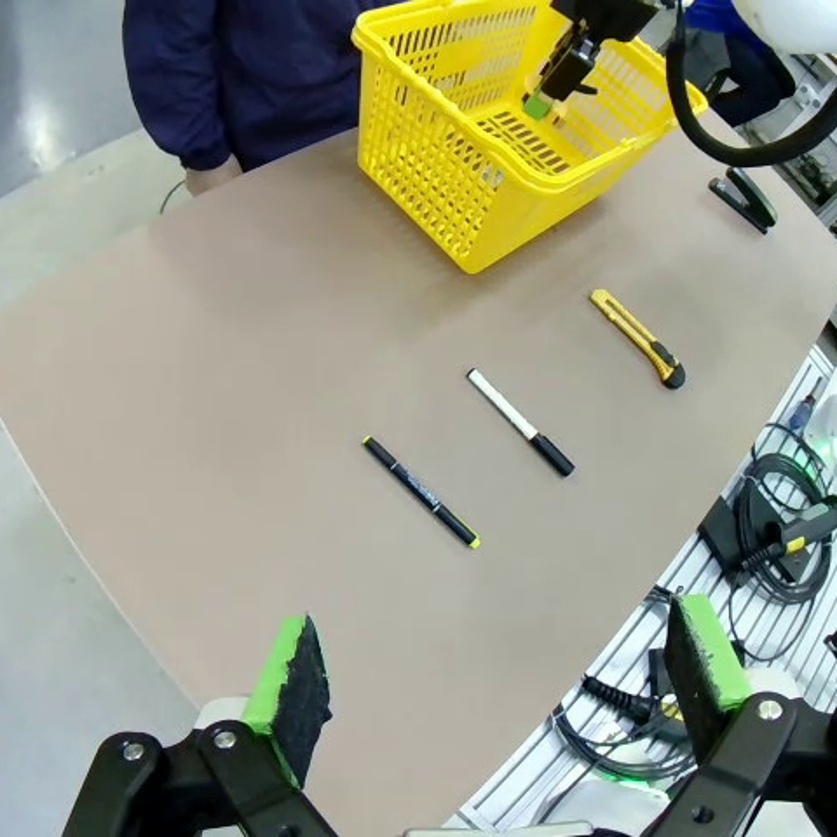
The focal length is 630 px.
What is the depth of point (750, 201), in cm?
86.1
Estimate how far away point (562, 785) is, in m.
0.606
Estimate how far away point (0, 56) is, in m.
1.623
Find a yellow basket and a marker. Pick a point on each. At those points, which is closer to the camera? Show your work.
Yellow basket: pixel (480, 173), depth ≈ 51.6 cm
Marker: pixel (534, 436), depth ≈ 59.6 cm
Compare the depths: 51.6 < 59.6
Closer: yellow basket
